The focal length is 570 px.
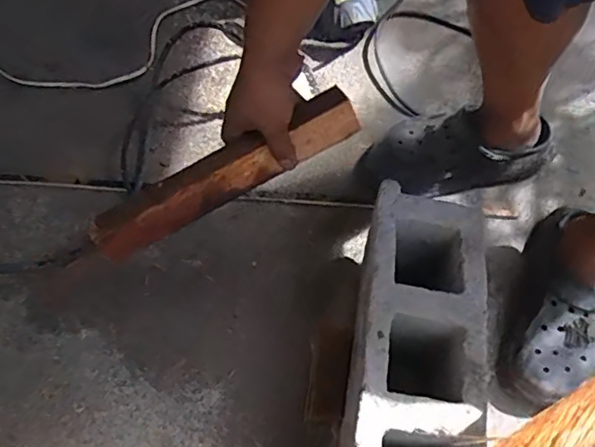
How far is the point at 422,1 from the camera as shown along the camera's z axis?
1.039 m

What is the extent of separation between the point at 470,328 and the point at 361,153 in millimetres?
373

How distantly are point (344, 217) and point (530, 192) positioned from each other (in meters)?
0.286

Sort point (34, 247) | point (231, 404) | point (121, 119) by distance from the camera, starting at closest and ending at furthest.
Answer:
point (231, 404)
point (34, 247)
point (121, 119)

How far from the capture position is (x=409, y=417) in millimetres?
526

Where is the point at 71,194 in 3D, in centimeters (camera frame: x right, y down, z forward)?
(-32.1, -4.1, 81.2)

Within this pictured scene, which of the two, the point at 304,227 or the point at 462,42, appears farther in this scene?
the point at 462,42

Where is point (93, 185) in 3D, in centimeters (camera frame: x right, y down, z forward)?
(-29.4, -5.4, 82.2)

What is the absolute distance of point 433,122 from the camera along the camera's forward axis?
0.850m

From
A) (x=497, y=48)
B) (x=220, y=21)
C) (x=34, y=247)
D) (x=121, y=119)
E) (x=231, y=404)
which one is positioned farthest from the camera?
(x=220, y=21)

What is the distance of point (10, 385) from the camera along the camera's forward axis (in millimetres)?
706

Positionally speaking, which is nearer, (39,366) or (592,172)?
(39,366)

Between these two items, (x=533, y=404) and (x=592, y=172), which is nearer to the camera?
(x=533, y=404)

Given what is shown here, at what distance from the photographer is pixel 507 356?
0.730m

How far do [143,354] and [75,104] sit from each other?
1.366ft

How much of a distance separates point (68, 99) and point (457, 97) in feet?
2.035

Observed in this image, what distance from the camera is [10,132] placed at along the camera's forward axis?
0.858m

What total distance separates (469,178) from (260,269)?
1.107ft

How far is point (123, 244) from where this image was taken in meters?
0.626

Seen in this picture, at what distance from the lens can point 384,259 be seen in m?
0.600

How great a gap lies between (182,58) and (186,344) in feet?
1.547

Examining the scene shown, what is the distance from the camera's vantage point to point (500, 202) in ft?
2.772

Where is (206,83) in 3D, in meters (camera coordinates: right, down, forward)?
(-0.147, -0.226, 0.921)
